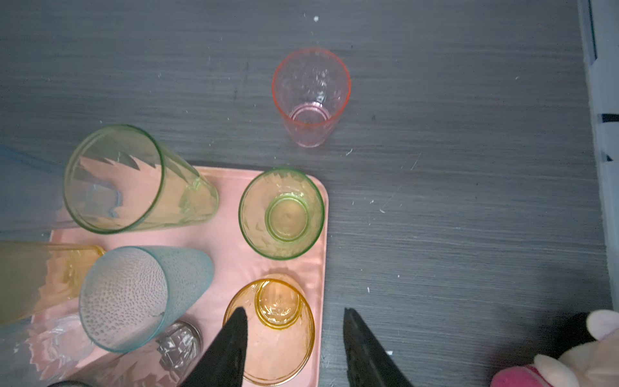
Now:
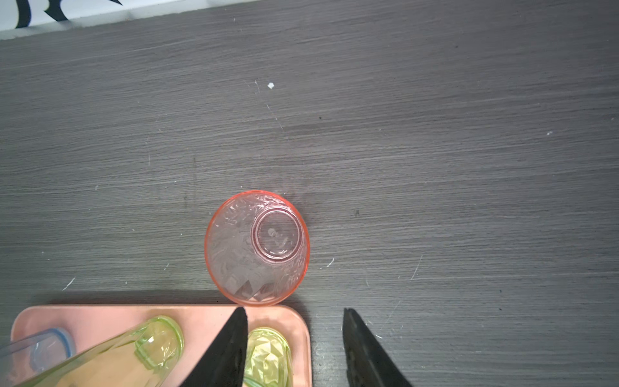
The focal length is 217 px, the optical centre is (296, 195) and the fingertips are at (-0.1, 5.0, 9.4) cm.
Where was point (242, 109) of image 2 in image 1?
[291, 32]
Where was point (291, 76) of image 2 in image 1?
[333, 14]
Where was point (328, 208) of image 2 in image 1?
[350, 111]
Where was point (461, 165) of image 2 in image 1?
[454, 92]
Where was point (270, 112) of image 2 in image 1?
[313, 37]
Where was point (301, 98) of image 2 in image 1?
[338, 30]
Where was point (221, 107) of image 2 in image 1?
[274, 29]
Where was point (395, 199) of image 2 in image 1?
[403, 110]
